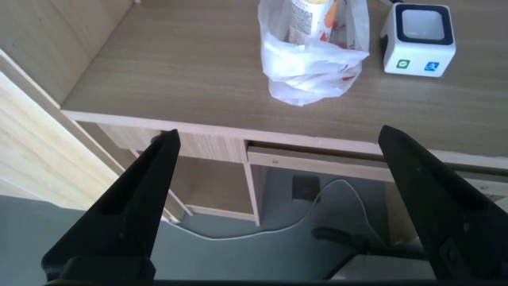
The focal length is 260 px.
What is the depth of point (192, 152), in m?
0.53
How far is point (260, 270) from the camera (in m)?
0.93
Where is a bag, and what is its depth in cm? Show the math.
Pixel: (313, 55)
Edge pixels: (261, 53), (368, 53)
Size in pixels = 368 − 261 = 107 px
Real size ≈ 15.8 cm
Depth = focal length × real size ÷ size in pixels = 260 × 15.8 ÷ 107 = 38.4 cm
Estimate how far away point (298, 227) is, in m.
1.00
